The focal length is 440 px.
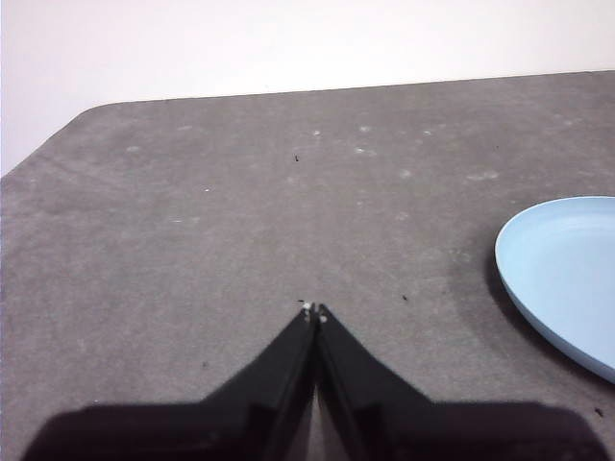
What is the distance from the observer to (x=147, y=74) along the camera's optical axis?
2.359ft

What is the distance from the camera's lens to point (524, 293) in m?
0.295

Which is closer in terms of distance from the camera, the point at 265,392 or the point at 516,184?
the point at 265,392

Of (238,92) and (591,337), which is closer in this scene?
(591,337)

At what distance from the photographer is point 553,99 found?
646 millimetres

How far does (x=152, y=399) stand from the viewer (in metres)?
0.246

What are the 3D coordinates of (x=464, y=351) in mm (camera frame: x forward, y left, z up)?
(263, -90, -73)

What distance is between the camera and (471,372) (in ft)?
0.823

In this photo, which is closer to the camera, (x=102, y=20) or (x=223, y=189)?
(x=223, y=189)

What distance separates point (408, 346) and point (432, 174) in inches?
9.61

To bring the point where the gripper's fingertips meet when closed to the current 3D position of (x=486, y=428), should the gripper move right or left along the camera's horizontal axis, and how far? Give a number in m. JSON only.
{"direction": "right", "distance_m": 0.021}

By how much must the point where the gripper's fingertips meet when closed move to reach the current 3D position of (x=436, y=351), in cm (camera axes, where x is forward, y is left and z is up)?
(13.2, -7.4, -4.6)

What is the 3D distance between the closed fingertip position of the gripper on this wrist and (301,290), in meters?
0.185

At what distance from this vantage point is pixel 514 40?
0.726m

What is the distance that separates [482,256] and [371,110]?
1.200 feet

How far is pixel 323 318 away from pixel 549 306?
0.225 metres

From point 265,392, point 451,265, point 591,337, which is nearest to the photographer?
point 265,392

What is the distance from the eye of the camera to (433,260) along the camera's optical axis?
33.9 cm

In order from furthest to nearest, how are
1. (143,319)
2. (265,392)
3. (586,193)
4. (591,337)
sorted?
1. (586,193)
2. (143,319)
3. (591,337)
4. (265,392)

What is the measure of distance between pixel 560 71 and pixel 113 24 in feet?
2.431

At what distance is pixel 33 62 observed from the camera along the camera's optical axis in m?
0.695

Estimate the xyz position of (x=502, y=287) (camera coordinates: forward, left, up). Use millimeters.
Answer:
(310, -132, -40)

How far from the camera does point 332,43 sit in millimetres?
711

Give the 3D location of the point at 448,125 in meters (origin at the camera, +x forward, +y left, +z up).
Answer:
(0.581, -0.177, 0.141)

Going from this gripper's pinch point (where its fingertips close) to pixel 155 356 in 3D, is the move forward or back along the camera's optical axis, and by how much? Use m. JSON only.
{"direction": "forward", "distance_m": 0.138}

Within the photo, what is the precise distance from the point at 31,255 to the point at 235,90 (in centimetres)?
46.5

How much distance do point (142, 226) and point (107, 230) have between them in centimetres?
3.2
